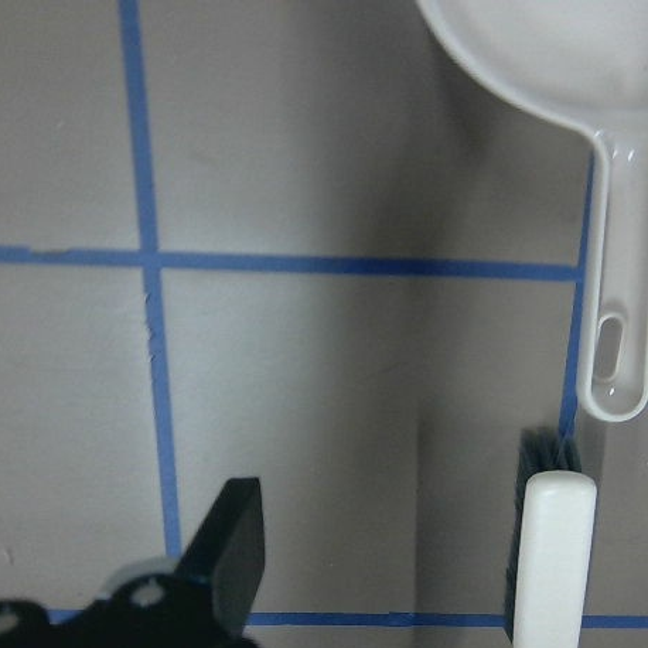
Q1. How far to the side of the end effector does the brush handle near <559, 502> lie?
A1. right: 6.2 cm

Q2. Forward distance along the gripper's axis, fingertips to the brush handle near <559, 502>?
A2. 17.6 cm

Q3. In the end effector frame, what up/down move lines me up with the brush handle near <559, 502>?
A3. down: 8.6 cm

